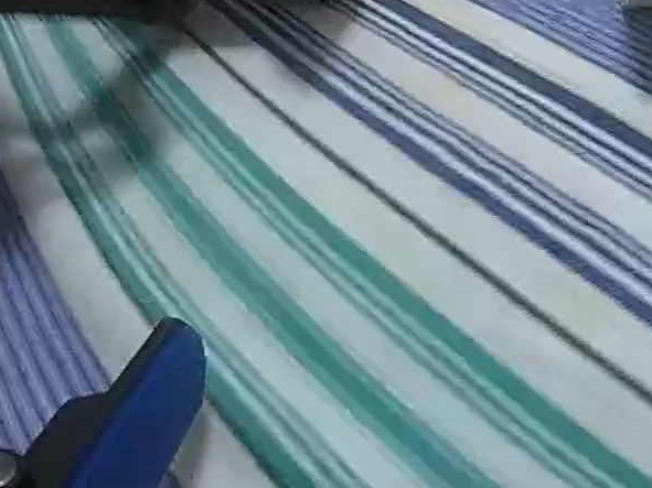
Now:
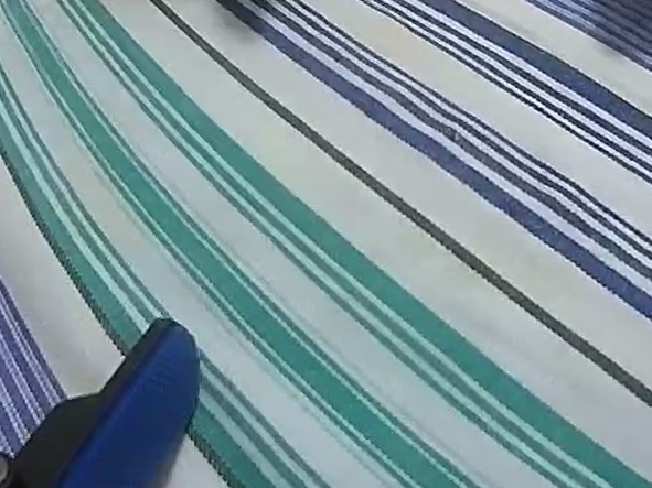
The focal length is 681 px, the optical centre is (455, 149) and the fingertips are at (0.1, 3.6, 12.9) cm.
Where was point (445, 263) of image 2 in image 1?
[492, 300]
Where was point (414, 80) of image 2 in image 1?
[461, 130]
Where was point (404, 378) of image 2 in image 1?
[455, 407]
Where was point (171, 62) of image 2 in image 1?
[234, 117]
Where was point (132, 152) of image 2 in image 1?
[198, 202]
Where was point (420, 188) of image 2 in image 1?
[468, 231]
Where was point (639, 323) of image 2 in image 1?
out of view
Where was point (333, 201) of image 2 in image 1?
[387, 244]
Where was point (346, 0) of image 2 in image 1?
[396, 54]
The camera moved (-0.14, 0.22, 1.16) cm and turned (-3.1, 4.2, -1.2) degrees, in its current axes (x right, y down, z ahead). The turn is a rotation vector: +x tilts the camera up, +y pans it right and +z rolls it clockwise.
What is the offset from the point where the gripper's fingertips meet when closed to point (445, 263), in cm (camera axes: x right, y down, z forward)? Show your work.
Same point in image 1: (492, 300)
Lens distortion: small
Without the rotation = (492, 300) rotated by (3.1, -4.2, 1.2) degrees = (439, 262)
Disparity in x = 439 - 445 = -6 px, too small to triangulate
Depth by eye: about 13.3 cm
Right of the camera = (x - centre x) * depth / focal length = (445 - 455) * 13.3 / 681 = -0.2 cm
Down from the camera = (y - centre y) * depth / focal length = (263 - 149) * 13.3 / 681 = 2.2 cm
From the fingertips = (right, down, depth) - fingertips = (-0.2, 2.2, 13.3) - (0.1, 3.6, 12.9) = (-0.3, -1.4, 0.4) cm
Would the fingertips close on that exact spot? maybe
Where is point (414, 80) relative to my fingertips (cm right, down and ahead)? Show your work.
Same point in image 1: (461, 130)
Lens distortion: small
Without the rotation = (461, 130) rotated by (3.1, -4.2, 1.2) degrees = (412, 93)
Disparity in y = 93 - 80 = 13 px
Pixels from centre = 93 - 149 = -56 px
Depth = (focal length * move down - pixels from centre * move ahead) / disparity = (681 * 0.22 - (-56) * 1.16) / 13 = (149.82 - (-64.96)) / 13 = 214.78 / 13 = 16.5 cm
Right of the camera = (x - centre x) * depth / focal length = (414 - 455) * 16.5 / 681 = -1.0 cm
Down from the camera = (y - centre y) * depth / focal length = (80 - 149) * 16.5 / 681 = -1.7 cm
From the fingertips = (right, down, depth) - fingertips = (-1.0, -1.7, 16.5) - (0.1, 3.6, 12.9) = (-1.1, -5.3, 3.6) cm
Would the fingertips close on that exact spot? no
